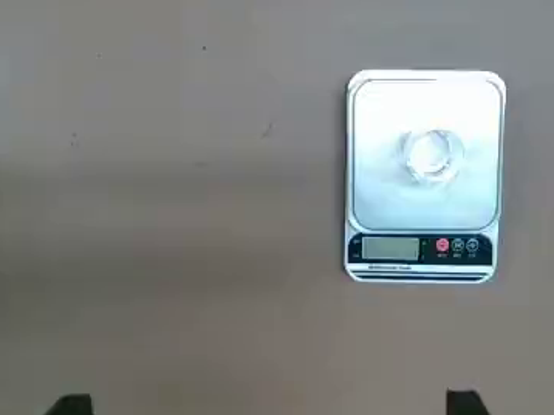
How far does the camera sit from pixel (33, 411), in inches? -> about 25.7 inches
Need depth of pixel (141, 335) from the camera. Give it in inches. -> about 24.8 inches
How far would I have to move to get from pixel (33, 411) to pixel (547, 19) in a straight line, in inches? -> about 25.7 inches
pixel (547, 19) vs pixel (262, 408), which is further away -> pixel (262, 408)
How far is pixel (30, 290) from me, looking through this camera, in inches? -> about 24.9 inches
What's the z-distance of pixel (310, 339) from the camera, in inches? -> about 24.2 inches
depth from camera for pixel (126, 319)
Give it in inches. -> about 24.7 inches
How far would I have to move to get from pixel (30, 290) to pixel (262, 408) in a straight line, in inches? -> about 10.6 inches
